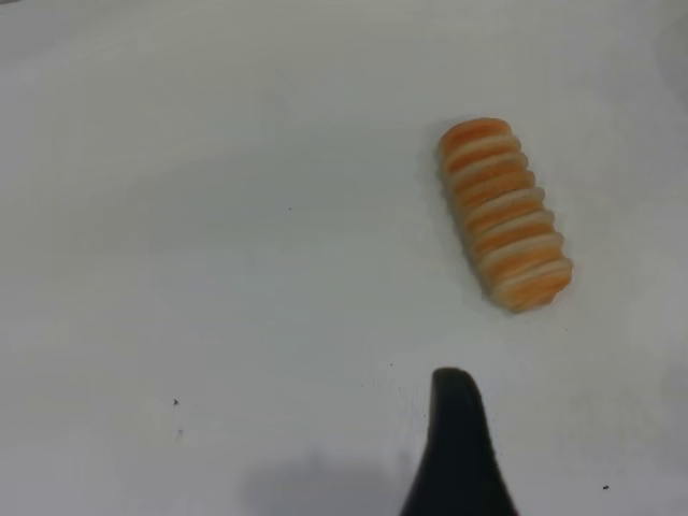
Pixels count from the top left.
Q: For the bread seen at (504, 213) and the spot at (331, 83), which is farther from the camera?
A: the spot at (331, 83)
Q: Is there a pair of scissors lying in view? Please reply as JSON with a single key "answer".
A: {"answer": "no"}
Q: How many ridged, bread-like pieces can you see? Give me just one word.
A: One
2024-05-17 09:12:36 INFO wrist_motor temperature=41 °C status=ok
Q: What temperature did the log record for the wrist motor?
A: The log recorded a wrist motor temperature of 41 °C.
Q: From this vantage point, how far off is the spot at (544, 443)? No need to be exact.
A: 453 mm
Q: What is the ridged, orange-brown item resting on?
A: It is resting on a pale, whitish surface.
